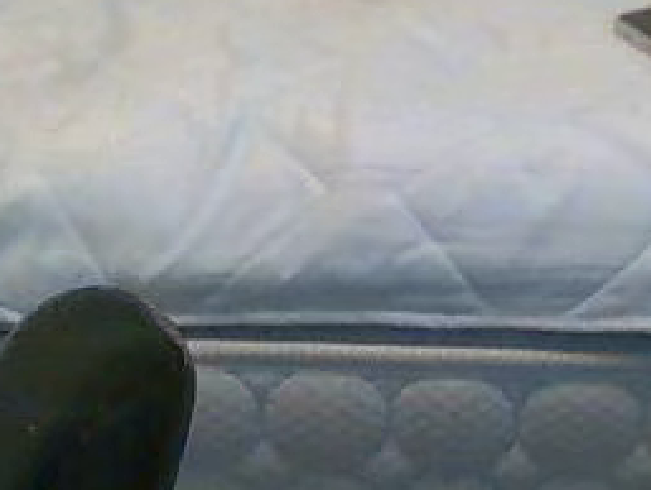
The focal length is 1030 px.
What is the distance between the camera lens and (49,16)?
756mm

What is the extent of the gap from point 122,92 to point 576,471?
1.116ft

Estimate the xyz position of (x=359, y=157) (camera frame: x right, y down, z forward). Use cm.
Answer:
(1.9, -4.5, 55.2)

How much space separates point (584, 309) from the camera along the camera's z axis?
0.512 metres

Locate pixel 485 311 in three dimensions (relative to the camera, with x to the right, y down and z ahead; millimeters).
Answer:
(82, 34, 518)

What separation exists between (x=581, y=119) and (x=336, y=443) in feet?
0.723

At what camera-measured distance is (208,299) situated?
0.532m

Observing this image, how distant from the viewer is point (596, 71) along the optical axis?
0.609 m

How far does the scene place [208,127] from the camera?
1.926ft

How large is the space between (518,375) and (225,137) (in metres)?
0.204

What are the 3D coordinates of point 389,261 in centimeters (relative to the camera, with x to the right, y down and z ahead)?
(3.3, 0.9, 52.1)

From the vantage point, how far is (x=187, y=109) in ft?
1.980

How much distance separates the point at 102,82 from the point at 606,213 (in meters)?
0.312

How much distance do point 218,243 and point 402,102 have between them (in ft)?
0.454

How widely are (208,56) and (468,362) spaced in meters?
0.271

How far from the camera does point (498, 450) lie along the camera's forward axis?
546 millimetres

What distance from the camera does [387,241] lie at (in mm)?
523

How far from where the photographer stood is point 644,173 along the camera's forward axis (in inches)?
20.83
